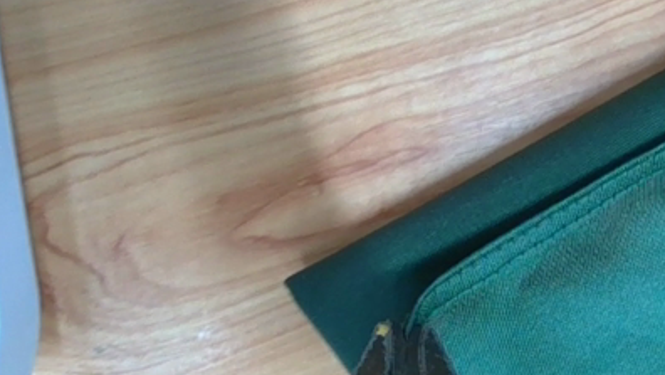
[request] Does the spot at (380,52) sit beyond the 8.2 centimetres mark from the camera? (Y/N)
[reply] Y
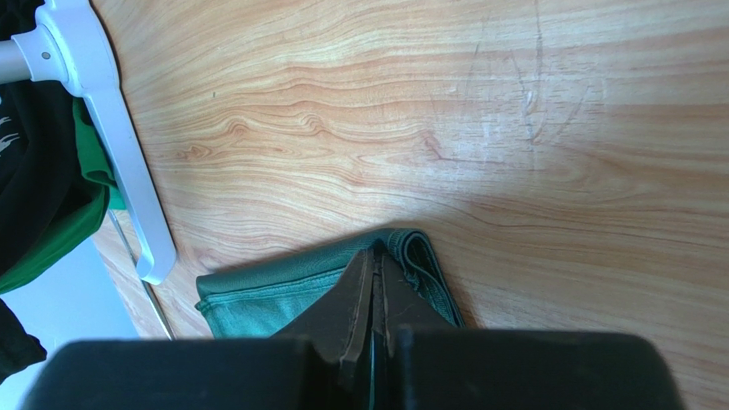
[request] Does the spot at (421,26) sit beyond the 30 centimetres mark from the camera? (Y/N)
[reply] N
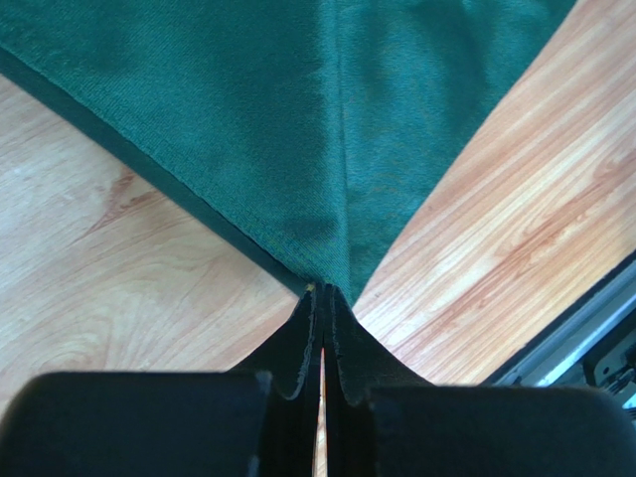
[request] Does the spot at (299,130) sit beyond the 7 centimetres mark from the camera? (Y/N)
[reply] Y
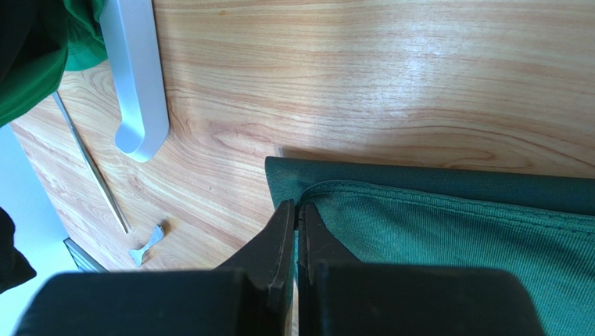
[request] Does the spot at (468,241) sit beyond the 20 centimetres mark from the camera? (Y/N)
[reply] N
